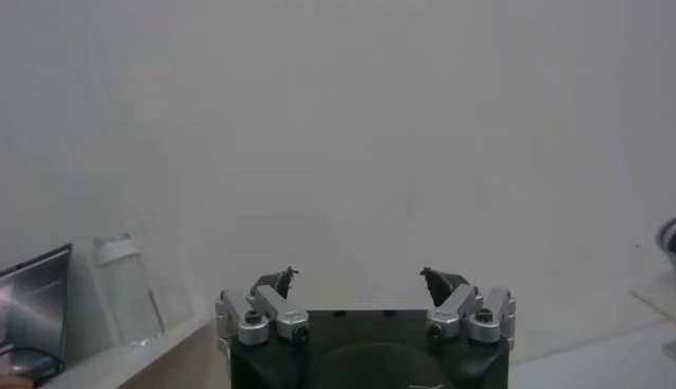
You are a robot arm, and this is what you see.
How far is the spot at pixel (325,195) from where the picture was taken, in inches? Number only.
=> 24.3
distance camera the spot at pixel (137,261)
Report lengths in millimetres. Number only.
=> 577
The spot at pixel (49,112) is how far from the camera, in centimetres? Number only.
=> 66.1
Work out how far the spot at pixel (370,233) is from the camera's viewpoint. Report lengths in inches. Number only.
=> 24.2
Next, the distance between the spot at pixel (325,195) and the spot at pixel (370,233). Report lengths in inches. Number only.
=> 4.1
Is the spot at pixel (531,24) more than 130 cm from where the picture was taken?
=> No.
